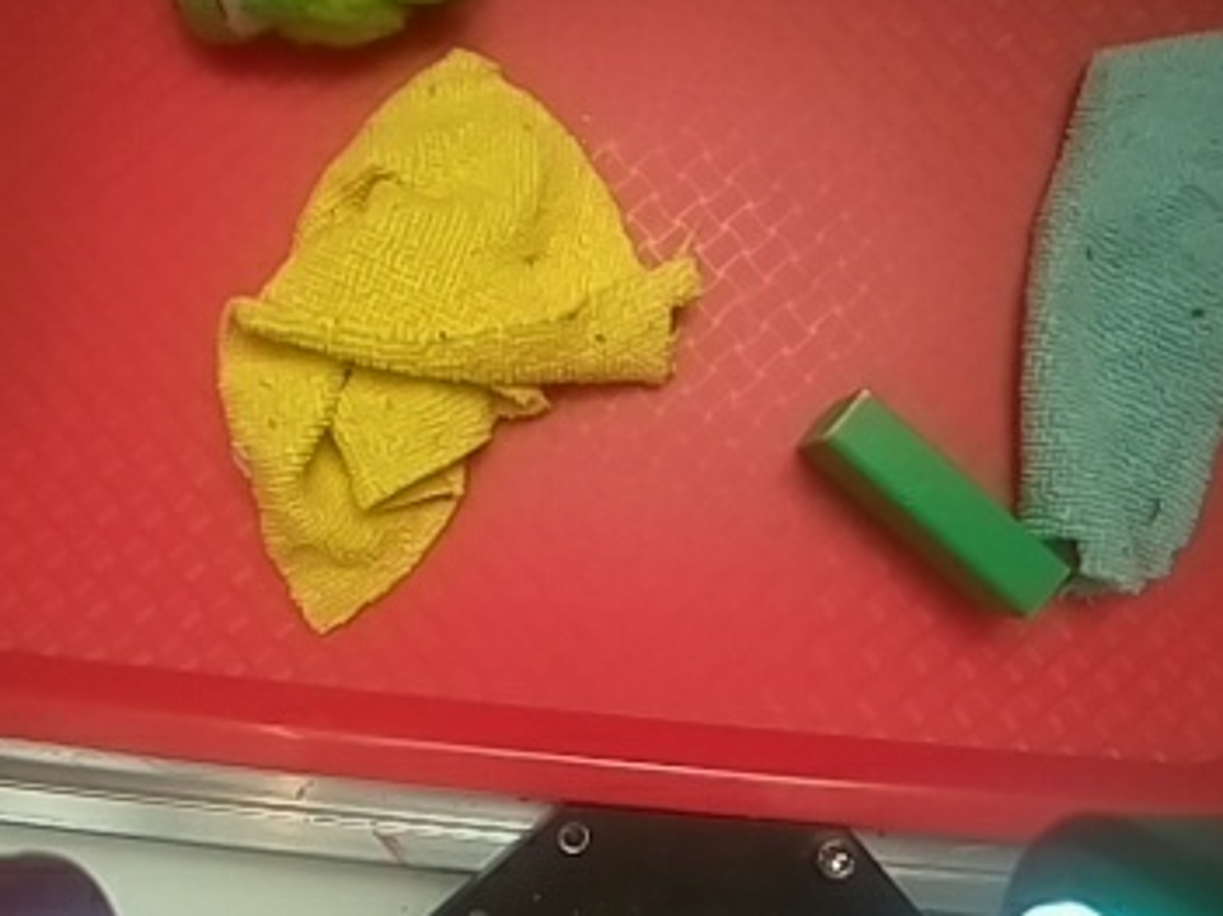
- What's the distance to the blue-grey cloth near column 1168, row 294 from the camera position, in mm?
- 267 mm from the camera.
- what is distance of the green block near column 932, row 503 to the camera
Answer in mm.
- That's 253 mm.
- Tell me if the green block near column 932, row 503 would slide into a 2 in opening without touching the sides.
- yes
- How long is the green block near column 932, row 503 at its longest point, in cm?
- About 6 cm, I think.
